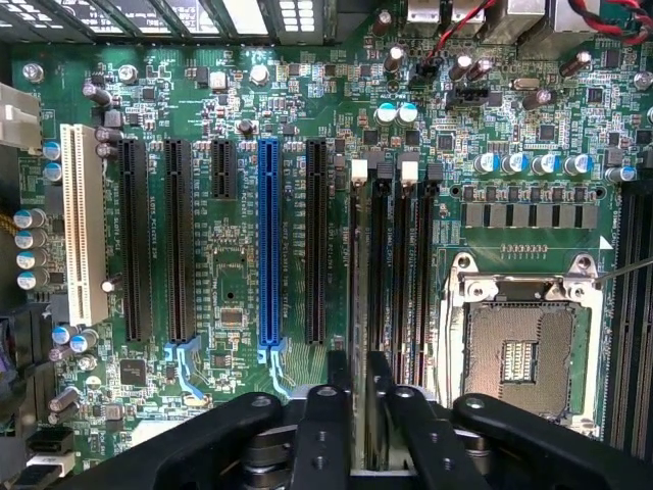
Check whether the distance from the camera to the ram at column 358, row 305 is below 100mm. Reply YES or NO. NO
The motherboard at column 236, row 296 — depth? 18.9cm
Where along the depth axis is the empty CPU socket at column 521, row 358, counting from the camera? 18.9cm
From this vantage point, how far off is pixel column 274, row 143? 17.3cm
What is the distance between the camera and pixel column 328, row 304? 18.9cm
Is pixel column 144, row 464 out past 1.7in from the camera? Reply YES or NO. YES
